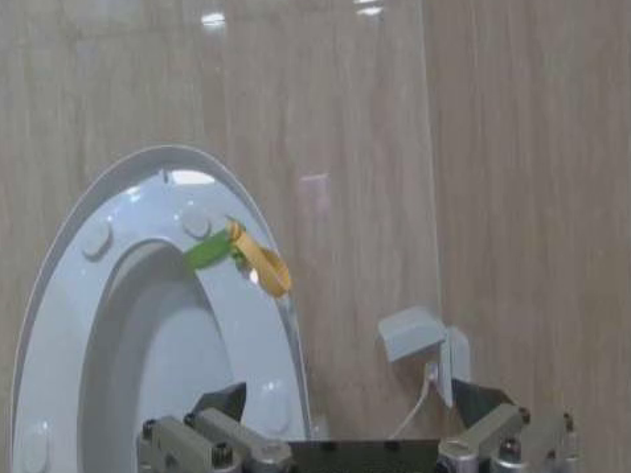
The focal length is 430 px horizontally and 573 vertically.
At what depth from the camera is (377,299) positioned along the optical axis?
965 mm

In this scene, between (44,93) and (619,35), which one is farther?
(44,93)

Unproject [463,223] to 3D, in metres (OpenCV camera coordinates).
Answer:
(0.275, -0.017, 0.782)

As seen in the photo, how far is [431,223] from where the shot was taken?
956mm

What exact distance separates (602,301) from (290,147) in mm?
654

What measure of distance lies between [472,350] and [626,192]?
0.45 m

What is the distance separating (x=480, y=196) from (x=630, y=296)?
0.33 metres

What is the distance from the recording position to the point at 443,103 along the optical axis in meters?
0.83

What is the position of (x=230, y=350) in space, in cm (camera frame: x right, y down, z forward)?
(-11.0, 11.1, 55.2)

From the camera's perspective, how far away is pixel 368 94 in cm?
93.4

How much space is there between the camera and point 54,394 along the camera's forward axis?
21.82 inches

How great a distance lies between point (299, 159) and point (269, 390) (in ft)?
1.58

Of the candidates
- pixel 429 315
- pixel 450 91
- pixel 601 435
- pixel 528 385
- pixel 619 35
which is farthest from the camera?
pixel 429 315

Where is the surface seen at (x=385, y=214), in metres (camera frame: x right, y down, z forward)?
(0.157, -0.036, 0.954)

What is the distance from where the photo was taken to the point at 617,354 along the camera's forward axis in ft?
1.31

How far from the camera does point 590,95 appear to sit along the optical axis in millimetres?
418

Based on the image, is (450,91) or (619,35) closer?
(619,35)

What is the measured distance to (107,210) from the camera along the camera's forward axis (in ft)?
1.92

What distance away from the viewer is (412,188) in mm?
950

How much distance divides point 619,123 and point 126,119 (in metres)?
0.86

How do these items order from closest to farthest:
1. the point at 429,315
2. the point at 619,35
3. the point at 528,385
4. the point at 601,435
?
the point at 619,35 < the point at 601,435 < the point at 528,385 < the point at 429,315

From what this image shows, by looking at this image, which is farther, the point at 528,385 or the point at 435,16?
the point at 435,16

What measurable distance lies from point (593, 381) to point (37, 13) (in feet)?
3.47
